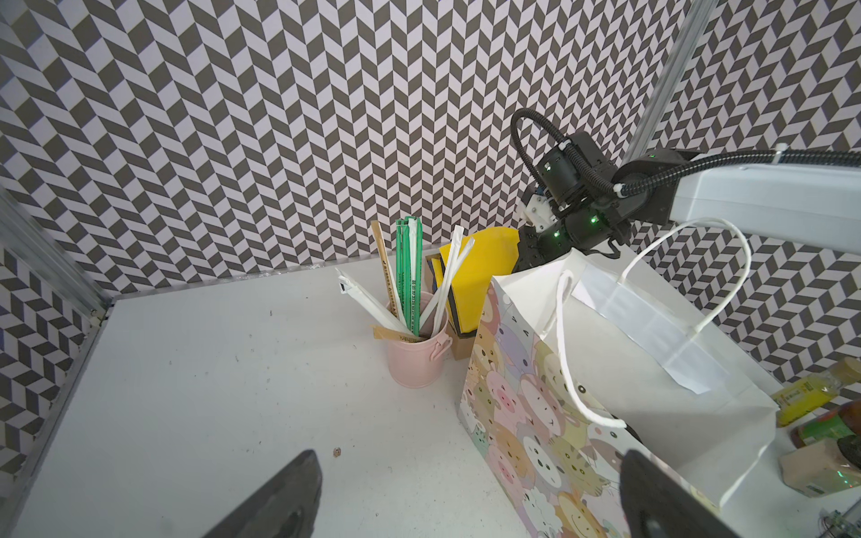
How far left/right must the TCP travel to sit in line with the white paper bag at 710,432?
A: right: 222 mm
B: left: 222 mm
=> A
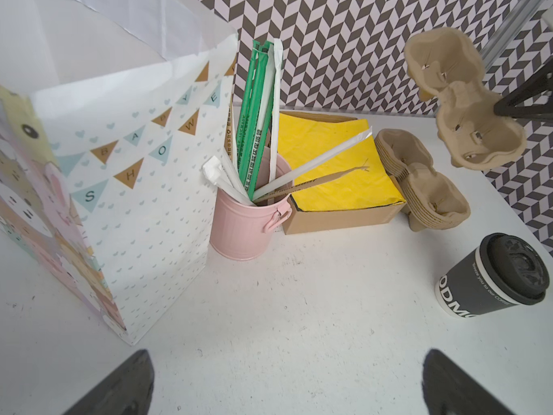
How far left/right must the TCP travel to sit in line with the round black lid at 518,264?
A: left: 296 mm
B: right: 296 mm
=> B
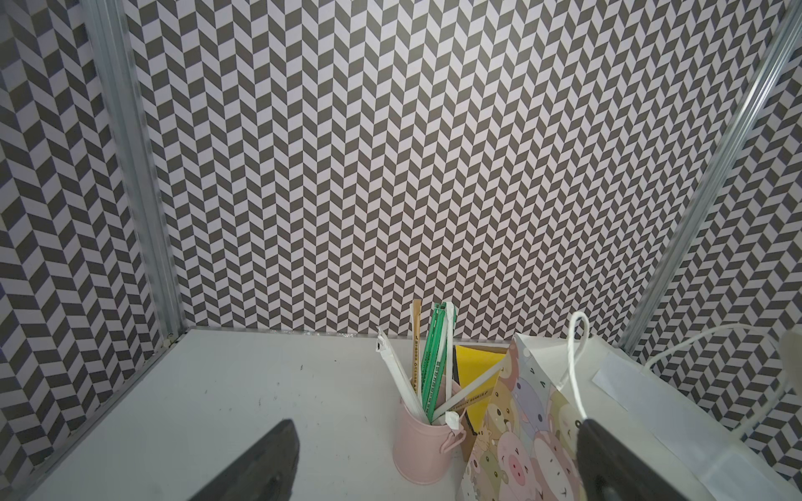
How far left/right must the TCP travel to sit in line with the pink cup at 424,444? Measure in millimeters. No need to be exact.
=> Left: 7 mm
